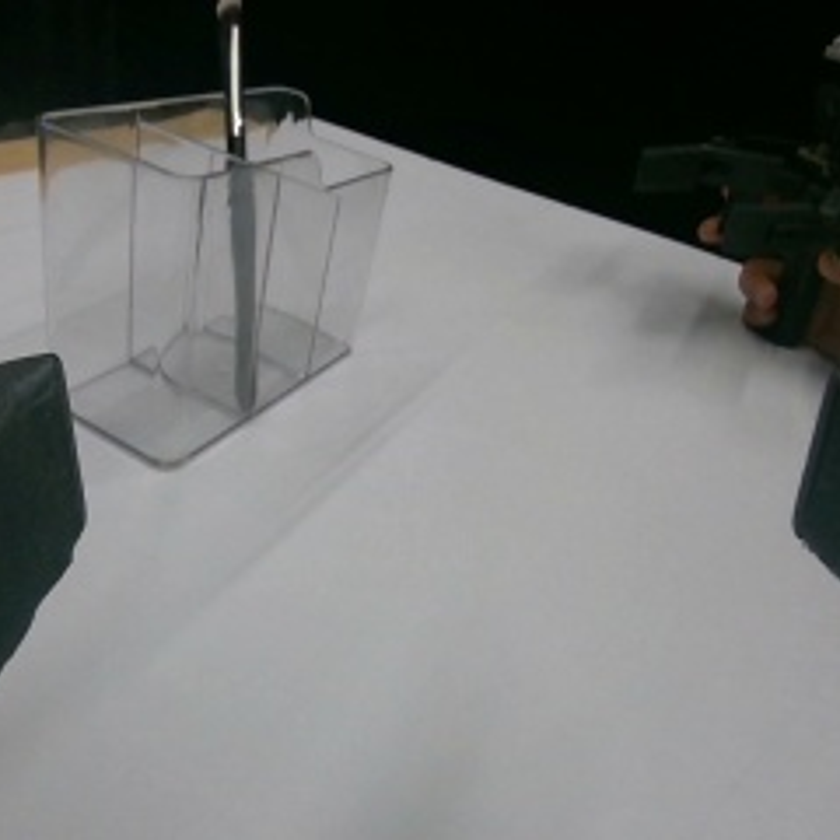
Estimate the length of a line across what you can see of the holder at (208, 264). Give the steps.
Physical size ≈ 11.9 cm
Edges: (127, 103), (289, 393)
Size in the image = √((289 − 127)² + (393 − 103)²) = 332 px
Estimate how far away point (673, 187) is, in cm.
45.0
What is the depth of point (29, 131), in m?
2.526
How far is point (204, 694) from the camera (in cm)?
19.1
